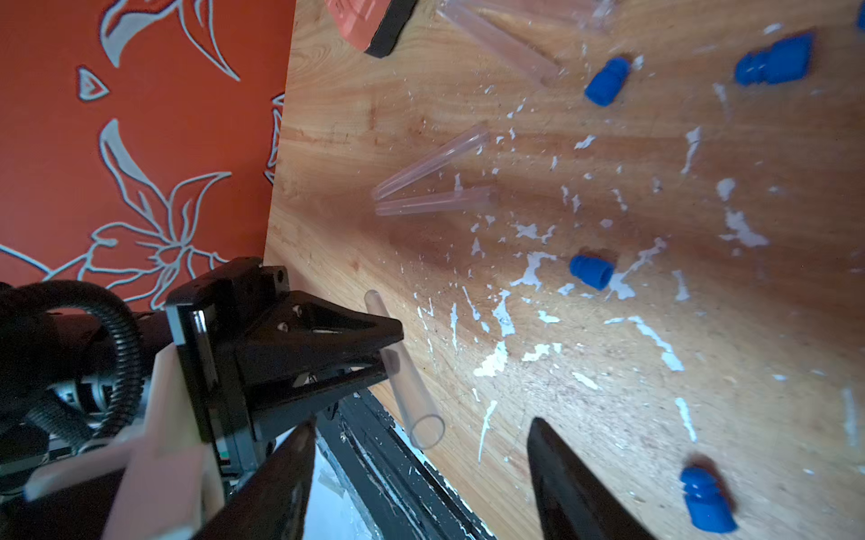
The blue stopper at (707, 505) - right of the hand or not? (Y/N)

Y

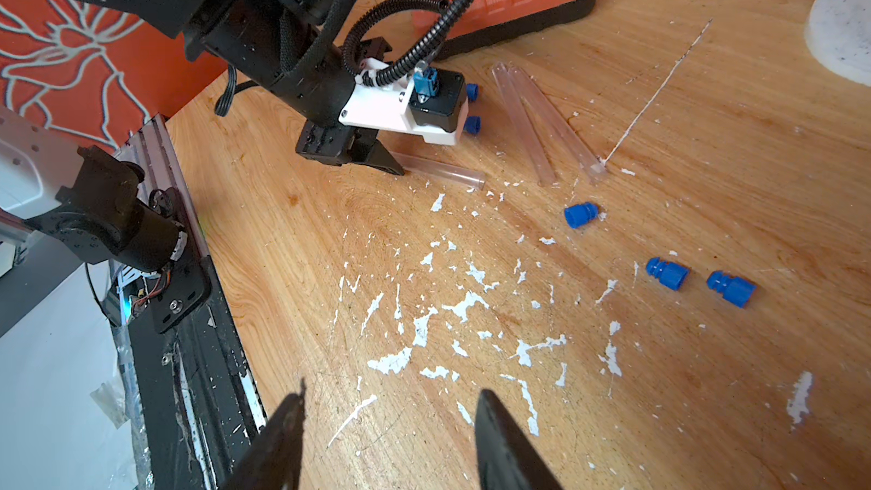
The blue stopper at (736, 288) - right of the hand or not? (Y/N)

Y

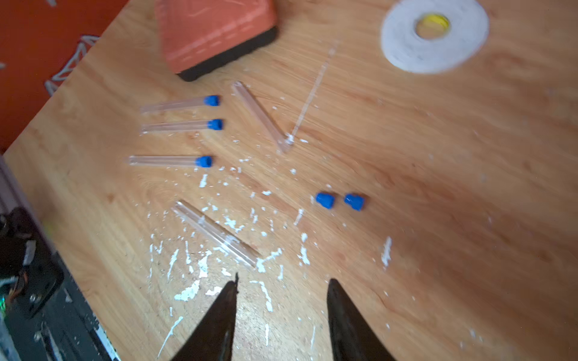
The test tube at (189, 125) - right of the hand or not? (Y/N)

N

